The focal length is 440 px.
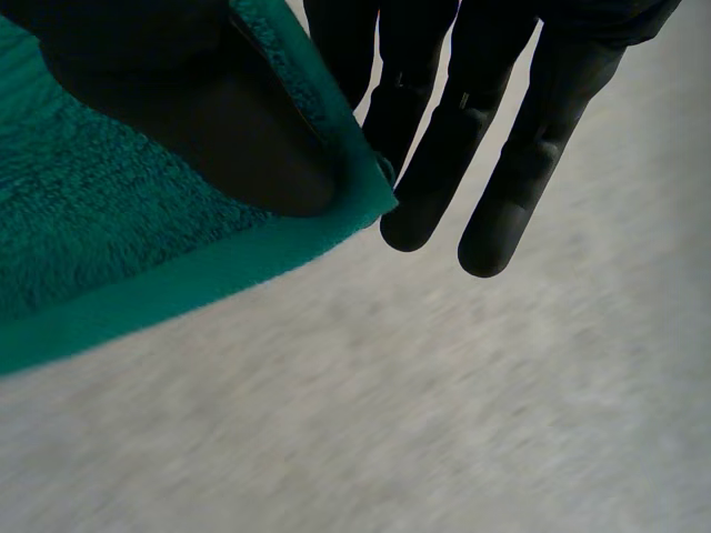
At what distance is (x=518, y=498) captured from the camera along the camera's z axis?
66.7 centimetres

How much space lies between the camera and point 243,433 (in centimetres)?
52.2

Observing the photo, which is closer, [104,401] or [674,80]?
[104,401]

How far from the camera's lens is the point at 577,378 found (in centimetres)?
72.4

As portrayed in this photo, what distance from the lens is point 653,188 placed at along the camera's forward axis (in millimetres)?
810

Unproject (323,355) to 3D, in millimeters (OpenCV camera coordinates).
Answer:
(-36, 119, 564)

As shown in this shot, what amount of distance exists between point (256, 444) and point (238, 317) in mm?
156

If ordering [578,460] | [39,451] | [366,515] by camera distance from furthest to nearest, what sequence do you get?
[578,460]
[366,515]
[39,451]

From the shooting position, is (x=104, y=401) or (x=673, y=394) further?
(x=673, y=394)

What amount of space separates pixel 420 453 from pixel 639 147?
673 mm

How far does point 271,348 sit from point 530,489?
0.472 metres

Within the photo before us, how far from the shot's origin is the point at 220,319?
0.519 meters

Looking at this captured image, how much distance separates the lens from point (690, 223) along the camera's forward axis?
33.41 inches

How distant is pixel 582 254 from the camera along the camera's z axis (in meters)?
0.740

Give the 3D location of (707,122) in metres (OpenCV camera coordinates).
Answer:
(0.713, -0.282, 0.871)

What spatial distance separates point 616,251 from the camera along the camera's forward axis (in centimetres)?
77.0

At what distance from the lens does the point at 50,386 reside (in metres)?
0.452

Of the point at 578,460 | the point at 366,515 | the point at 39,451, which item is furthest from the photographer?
the point at 578,460

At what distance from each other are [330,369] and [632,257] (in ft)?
1.960

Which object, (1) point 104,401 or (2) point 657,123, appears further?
(2) point 657,123

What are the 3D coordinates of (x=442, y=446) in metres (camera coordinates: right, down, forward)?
(0.130, 0.263, 0.622)

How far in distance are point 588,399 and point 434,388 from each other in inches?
11.98

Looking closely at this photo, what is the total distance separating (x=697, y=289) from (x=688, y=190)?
195 mm
